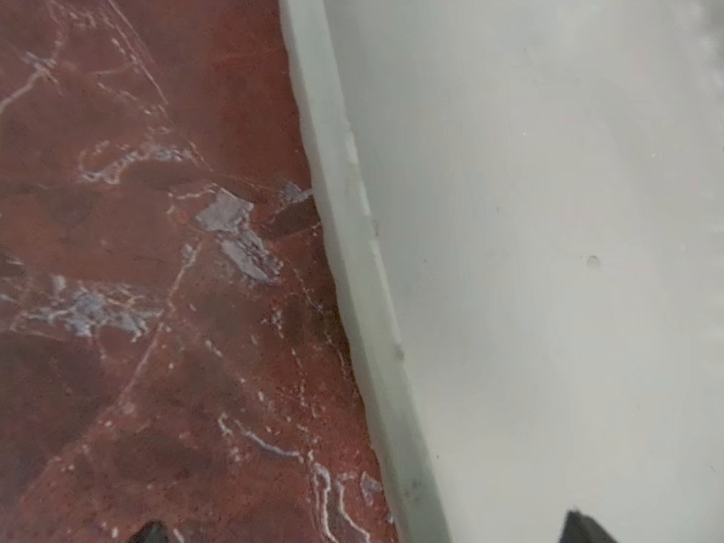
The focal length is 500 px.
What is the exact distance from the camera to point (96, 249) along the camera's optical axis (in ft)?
0.47

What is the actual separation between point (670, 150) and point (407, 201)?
15.2 centimetres

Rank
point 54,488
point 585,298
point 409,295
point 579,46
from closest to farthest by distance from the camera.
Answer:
point 54,488
point 409,295
point 585,298
point 579,46

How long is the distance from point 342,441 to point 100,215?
9.9cm

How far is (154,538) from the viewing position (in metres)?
0.09

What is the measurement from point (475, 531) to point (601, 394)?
0.248ft

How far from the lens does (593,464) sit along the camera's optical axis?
19.8cm

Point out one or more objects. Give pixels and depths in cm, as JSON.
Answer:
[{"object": "storage box", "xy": [542, 200], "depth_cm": 20.8}]

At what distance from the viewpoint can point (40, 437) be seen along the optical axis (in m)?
0.13

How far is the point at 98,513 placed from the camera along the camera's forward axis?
0.14 m

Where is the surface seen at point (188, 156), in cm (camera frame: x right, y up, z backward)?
(-5.5, 3.4, -15.8)

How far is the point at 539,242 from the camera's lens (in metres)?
0.20

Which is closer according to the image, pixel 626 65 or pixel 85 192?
pixel 85 192

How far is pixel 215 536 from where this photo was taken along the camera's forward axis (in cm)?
14.6

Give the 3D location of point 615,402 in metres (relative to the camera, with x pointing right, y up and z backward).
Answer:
(0.105, -0.051, -0.206)

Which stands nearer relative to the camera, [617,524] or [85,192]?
[85,192]

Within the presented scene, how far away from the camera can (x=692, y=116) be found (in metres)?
0.25

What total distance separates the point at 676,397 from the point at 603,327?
0.159 ft
